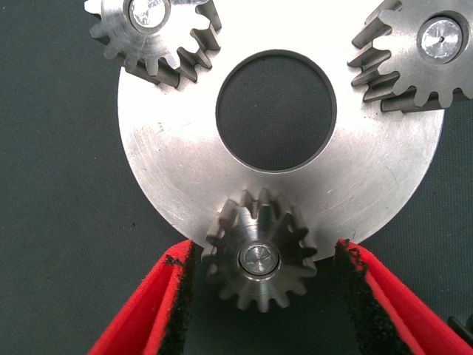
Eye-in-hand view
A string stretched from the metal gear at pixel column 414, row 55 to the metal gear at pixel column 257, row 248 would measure 79 mm.
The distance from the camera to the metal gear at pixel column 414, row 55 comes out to 85 mm.
